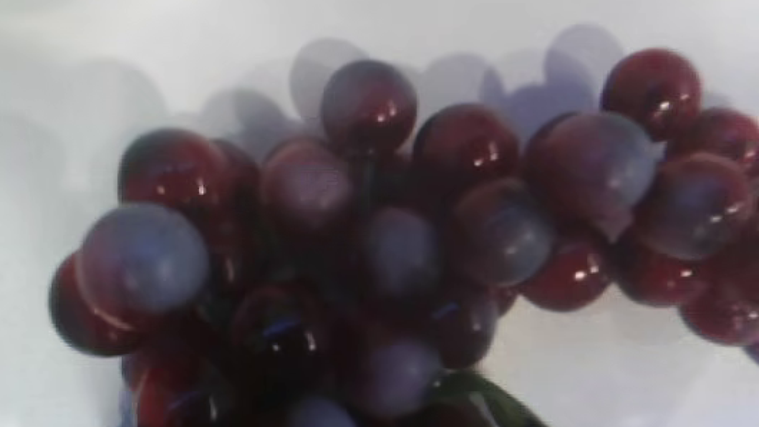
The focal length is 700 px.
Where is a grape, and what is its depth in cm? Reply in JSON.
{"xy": [652, 86], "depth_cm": 13.3}
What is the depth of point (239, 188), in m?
0.118
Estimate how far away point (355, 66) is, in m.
0.132
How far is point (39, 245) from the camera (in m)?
0.147
